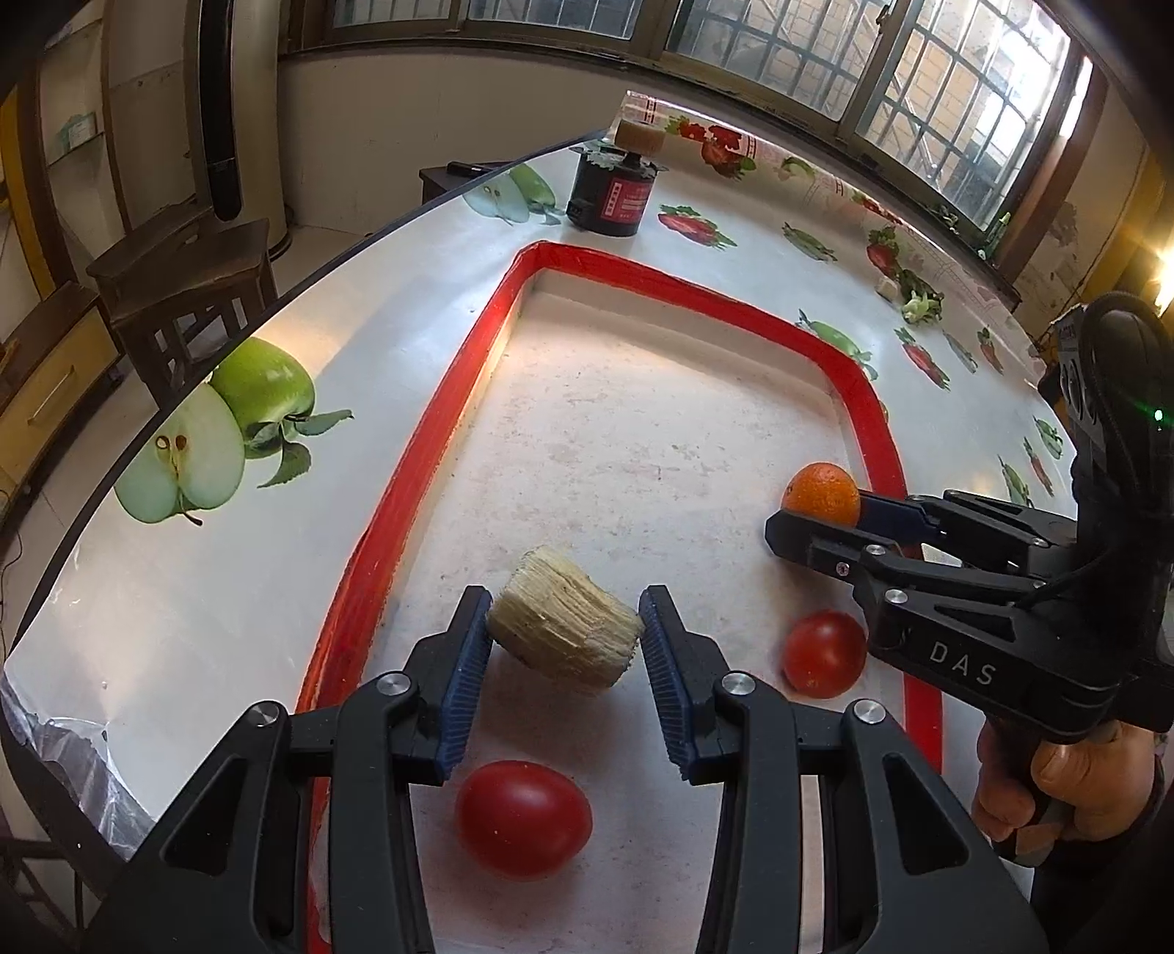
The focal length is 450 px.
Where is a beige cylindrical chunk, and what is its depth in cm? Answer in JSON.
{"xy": [552, 617], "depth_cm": 10.5}
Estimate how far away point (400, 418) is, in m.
0.168
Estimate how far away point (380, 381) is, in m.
0.175
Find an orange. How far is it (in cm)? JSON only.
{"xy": [821, 492], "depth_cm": 15.1}
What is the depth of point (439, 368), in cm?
18.6
